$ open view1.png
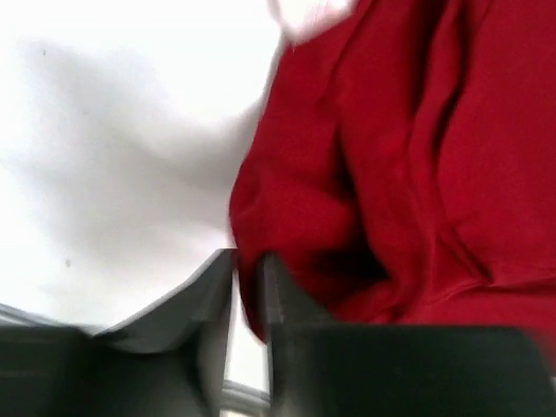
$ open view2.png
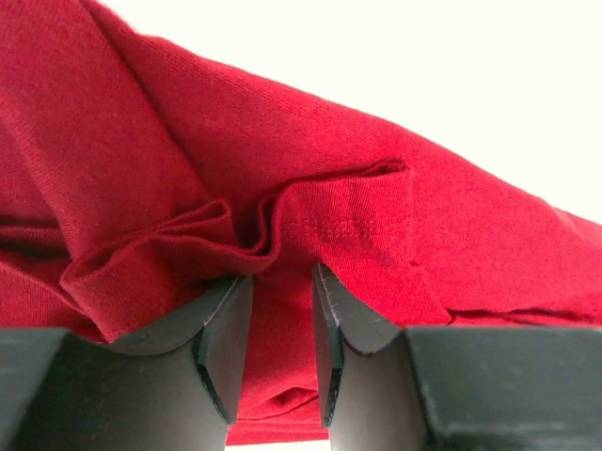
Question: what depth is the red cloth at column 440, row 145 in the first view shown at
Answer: around 0.195 m

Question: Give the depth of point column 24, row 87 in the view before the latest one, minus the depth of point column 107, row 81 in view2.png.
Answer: 0.061 m

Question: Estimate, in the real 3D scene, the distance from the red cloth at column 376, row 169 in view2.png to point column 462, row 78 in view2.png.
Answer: around 0.041 m

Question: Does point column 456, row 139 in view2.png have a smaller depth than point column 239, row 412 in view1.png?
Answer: yes

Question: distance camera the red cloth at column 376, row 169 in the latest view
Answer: around 0.136 m

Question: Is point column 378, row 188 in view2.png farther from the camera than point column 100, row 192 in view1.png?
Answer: no

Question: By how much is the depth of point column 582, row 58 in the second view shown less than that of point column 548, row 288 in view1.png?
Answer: 0.121 m

